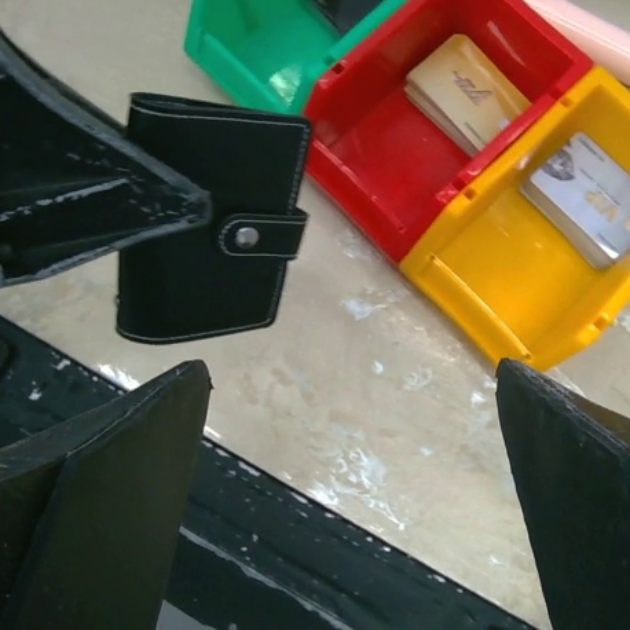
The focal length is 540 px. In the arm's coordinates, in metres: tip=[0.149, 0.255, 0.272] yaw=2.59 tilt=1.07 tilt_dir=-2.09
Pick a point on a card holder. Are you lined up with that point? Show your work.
Card holder: at (201, 282)
Spot straight below the gripper: (375, 399)
Error right in the image ~ -0.069 m
Error up in the image ~ 0.044 m
Image right, in the arm's axes = (cos(yaw), sin(yaw)) = (cos(2.59), sin(2.59)) = (-0.852, 0.524)
Image up, in the arm's axes = (-sin(yaw), cos(yaw)) = (-0.524, -0.852)
Move = error right * image right + error up * image up = -0.069 * (-0.852, 0.524) + 0.044 * (-0.524, -0.852) = (0.036, -0.074) m
New position = tip + move = (0.149, 0.255) + (0.036, -0.074) = (0.185, 0.181) m
Distance to move = sqrt(0.036**2 + (-0.074)**2) = 0.082 m
Lined up (within 0.02 m)? 0.082 >= 0.02, so no
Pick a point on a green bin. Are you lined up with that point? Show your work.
Green bin: at (259, 39)
Spot straight below the gripper: (375, 399)
Error right in the image ~ -0.092 m
Error up in the image ~ 0.291 m
Image right, in the arm's axes = (cos(yaw), sin(yaw)) = (cos(2.59), sin(2.59)) = (-0.852, 0.524)
Image up, in the arm's axes = (-sin(yaw), cos(yaw)) = (-0.524, -0.852)
Move = error right * image right + error up * image up = -0.092 * (-0.852, 0.524) + 0.291 * (-0.524, -0.852) = (-0.074, -0.296) m
New position = tip + move = (0.149, 0.255) + (-0.074, -0.296) = (0.075, -0.041) m
Distance to move = sqrt((-0.074)**2 + (-0.296)**2) = 0.305 m
Lined up (within 0.02 m)? 0.305 >= 0.02, so no
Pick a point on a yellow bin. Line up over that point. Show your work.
Yellow bin: at (491, 262)
Spot straight below the gripper: (375, 399)
Error right in the image ~ 0.089 m
Error up in the image ~ 0.102 m
Image right, in the arm's axes = (cos(yaw), sin(yaw)) = (cos(2.59), sin(2.59)) = (-0.852, 0.524)
Image up, in the arm's axes = (-sin(yaw), cos(yaw)) = (-0.524, -0.852)
Move = error right * image right + error up * image up = 0.089 * (-0.852, 0.524) + 0.102 * (-0.524, -0.852) = (-0.129, -0.040) m
New position = tip + move = (0.149, 0.255) + (-0.129, -0.040) = (0.020, 0.215) m
Distance to move = sqrt((-0.129)**2 + (-0.040)**2) = 0.135 m
Lined up already (within 0.02 m)? 0.135 >= 0.02, so no
